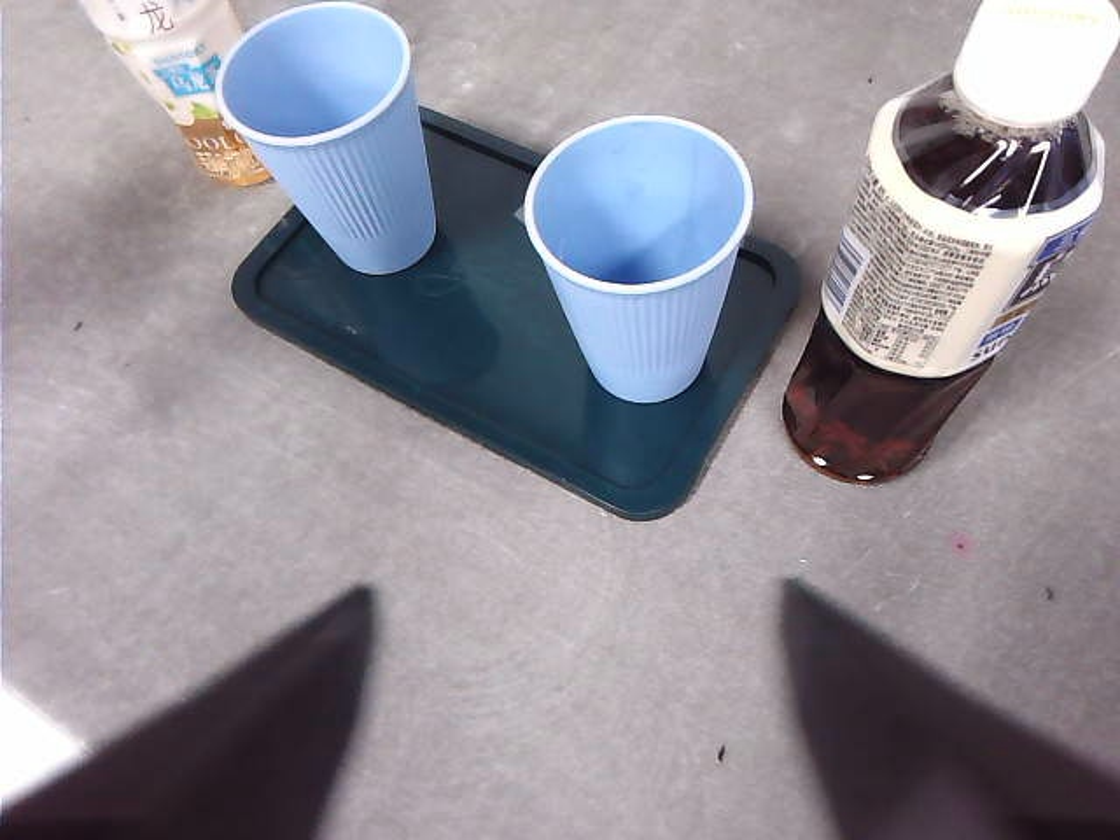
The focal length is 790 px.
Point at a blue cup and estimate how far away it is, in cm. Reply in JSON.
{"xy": [317, 88], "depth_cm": 37.4}
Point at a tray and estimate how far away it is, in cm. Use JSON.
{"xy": [461, 336], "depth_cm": 39.8}
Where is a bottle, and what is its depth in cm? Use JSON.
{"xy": [977, 196], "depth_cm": 19.4}
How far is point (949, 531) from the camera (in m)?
0.34
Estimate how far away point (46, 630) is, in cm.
35.4
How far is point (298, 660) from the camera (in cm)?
9.5
